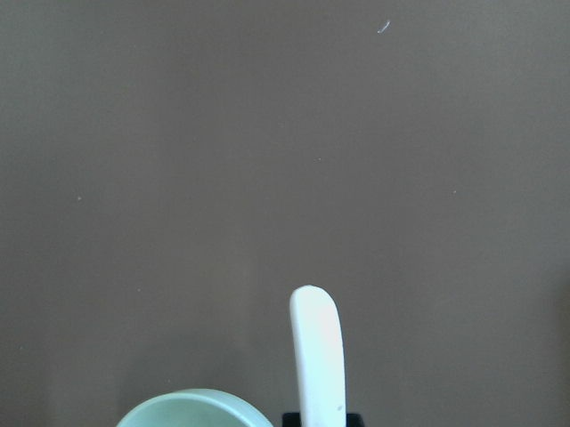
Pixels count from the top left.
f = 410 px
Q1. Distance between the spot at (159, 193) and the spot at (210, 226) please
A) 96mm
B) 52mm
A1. B

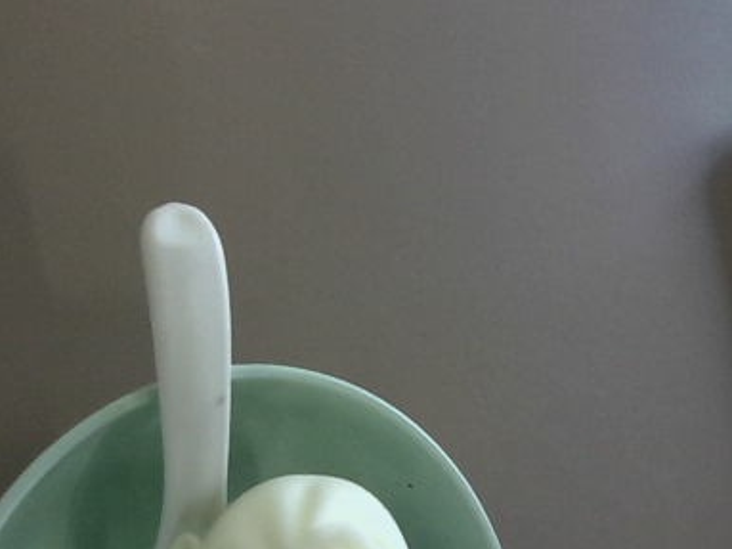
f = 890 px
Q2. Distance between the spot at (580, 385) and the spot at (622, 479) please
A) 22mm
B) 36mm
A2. B

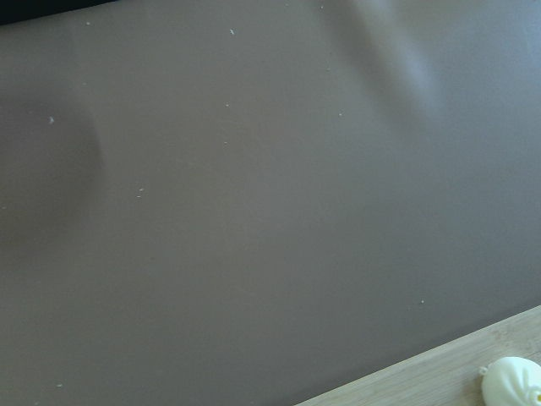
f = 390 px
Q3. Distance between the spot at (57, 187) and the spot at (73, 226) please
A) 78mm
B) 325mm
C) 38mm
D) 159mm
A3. C

